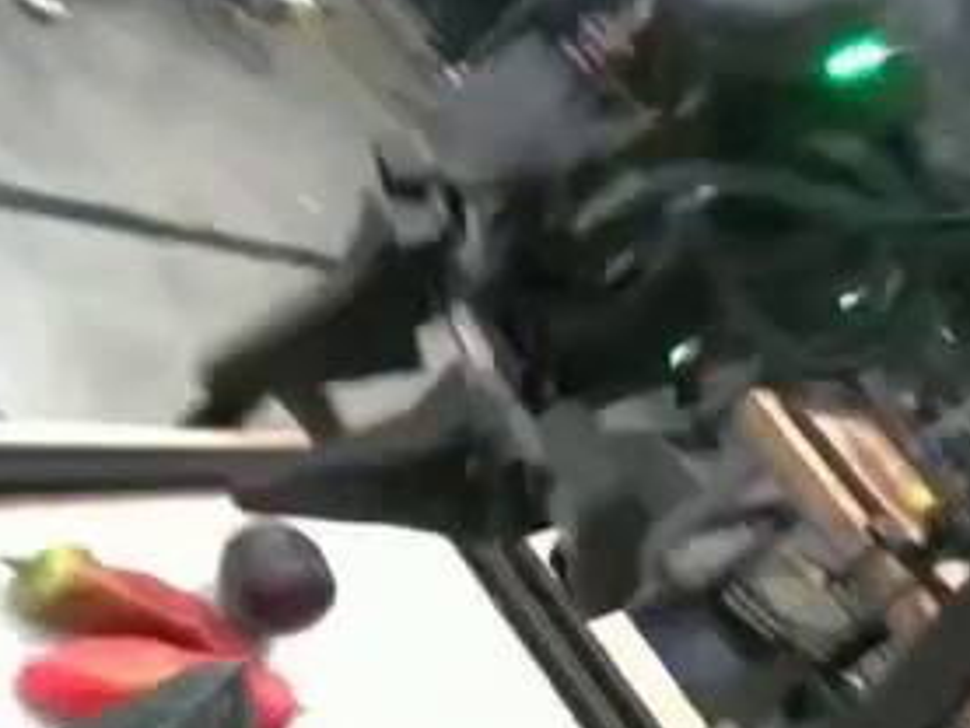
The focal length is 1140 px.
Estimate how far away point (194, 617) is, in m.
0.537
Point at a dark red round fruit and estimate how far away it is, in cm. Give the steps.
Pixel: (274, 575)
Edges: (218, 577), (334, 577)
Apparent size = 334 - 218 = 116 px
True size ≈ 5.8 cm
Distance from the camera = focal length · true size / apparent size = 1140 · 5.8 / 116 = 57.0 cm
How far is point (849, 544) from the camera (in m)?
2.217
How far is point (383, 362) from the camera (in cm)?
35.2
